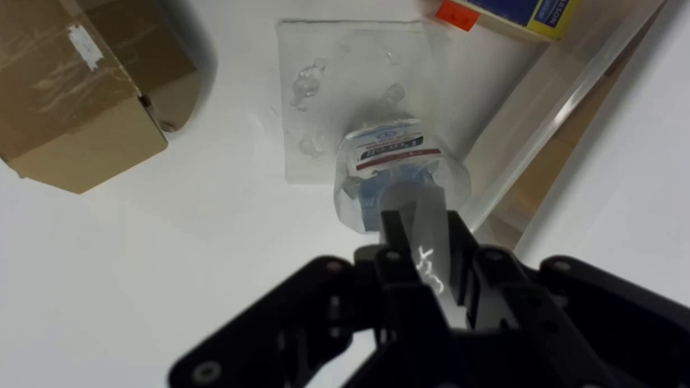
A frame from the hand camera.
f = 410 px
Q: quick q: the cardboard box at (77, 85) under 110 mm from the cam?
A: Nope
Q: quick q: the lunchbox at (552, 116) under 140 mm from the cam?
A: Nope
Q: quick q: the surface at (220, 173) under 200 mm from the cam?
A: Nope
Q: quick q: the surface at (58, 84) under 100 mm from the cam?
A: Nope
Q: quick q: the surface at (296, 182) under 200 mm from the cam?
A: Nope
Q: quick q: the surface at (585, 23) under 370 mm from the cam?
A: Yep
